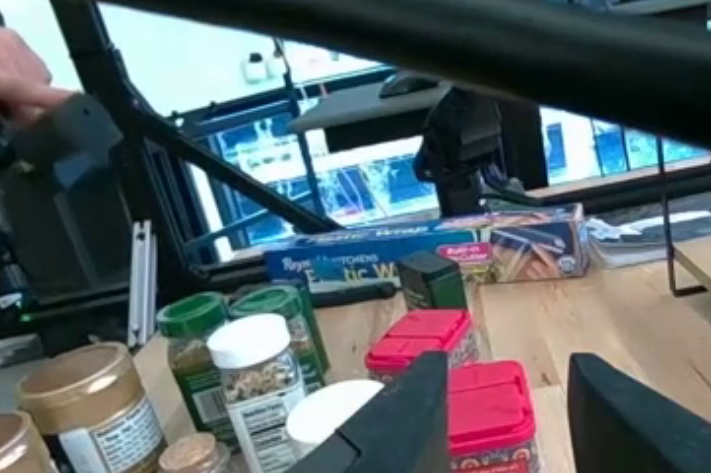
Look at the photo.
Question: Exercise: find the lateral displacement from the fingertips to the lid located at column 249, row 341.
Answer: 121 mm left.

Question: How far away is the green-lidded jar located at column 192, row 318 from the hand's fingertips?
Answer: Roughly 347 mm.

Question: Advance the TCP 300 mm along its approach direction: would it remain short of the lid located at column 249, row 341? (yes/no)
Answer: No.

